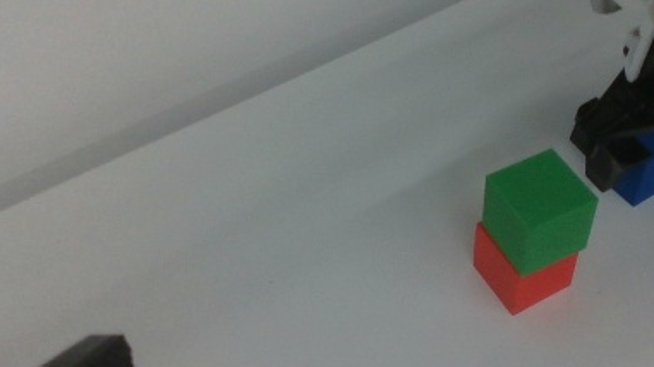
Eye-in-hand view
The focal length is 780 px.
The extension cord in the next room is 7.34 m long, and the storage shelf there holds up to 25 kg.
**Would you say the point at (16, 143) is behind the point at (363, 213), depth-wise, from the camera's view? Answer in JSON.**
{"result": true}

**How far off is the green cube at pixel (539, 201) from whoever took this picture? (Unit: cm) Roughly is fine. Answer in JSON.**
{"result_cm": 45}

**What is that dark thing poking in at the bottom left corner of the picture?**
A black gripper finger, by the look of it

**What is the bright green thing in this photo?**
A green cube

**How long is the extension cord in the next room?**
7.34 m

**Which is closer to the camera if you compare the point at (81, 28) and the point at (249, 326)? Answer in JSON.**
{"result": "point at (249, 326)"}

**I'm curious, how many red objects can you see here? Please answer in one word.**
One

